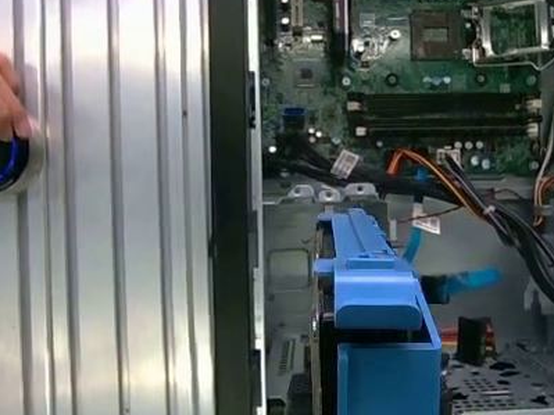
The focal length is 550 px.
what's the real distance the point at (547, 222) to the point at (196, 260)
about 0.292 meters
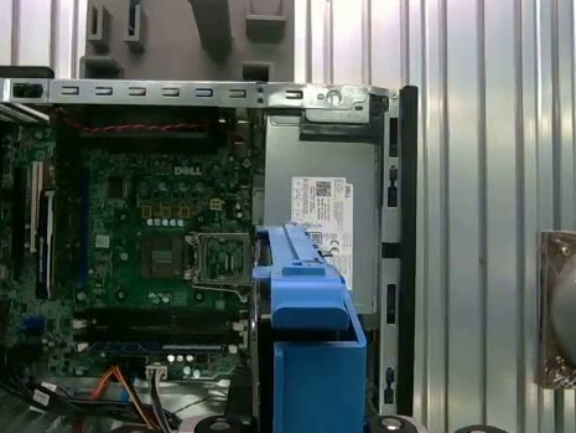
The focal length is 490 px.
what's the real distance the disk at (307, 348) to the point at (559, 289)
about 0.474 meters
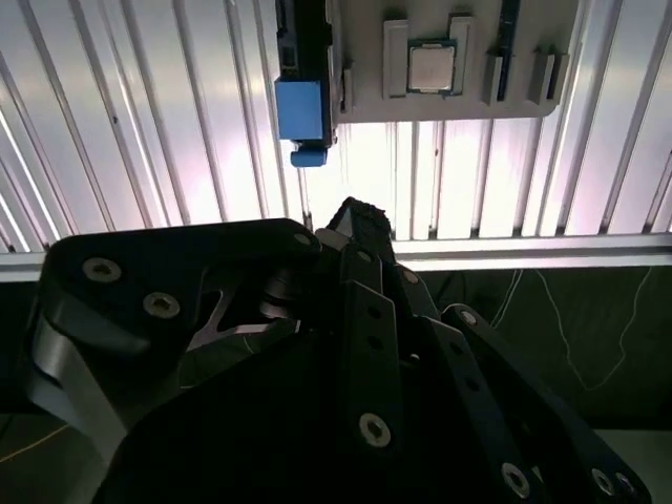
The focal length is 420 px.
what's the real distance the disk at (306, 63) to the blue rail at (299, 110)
about 0.020 meters
